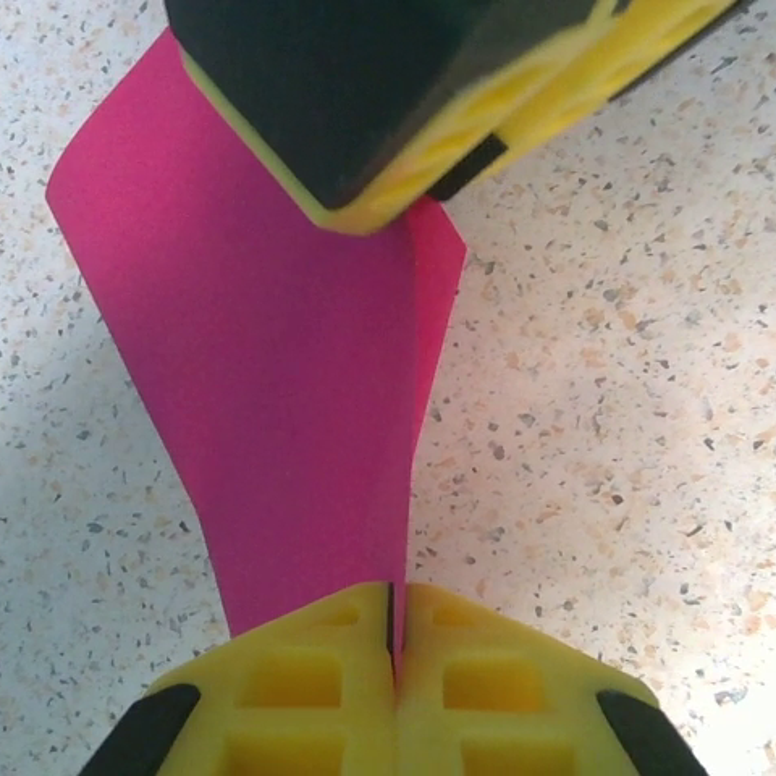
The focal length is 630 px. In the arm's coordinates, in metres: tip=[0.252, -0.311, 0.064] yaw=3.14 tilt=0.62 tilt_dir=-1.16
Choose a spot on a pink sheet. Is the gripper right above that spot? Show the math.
Pink sheet: pixel (280, 340)
Spot straight below the gripper: (464, 557)
Offset right in the image ≈ -0.046 m
Offset up in the image ≈ 0.052 m
Image right, in the arm's axes = (cos(yaw), sin(yaw)) = (cos(3.14), sin(3.14)) = (-1.000, 0.002)
Image up, in the arm's axes = (-sin(yaw), cos(yaw)) = (-0.002, -1.000)
Move = offset right × image right + offset up × image up = -0.046 × (-1.000, 0.002) + 0.052 × (-0.002, -1.000) = (0.046, -0.052) m
New position = tip + move = (0.252, -0.311) + (0.046, -0.052) = (0.298, -0.363) m
Length of the move = √(0.046² + (-0.052)²) = 0.069 m
Lined up (within 0.02 m)? 0.069 ≥ 0.02, so no
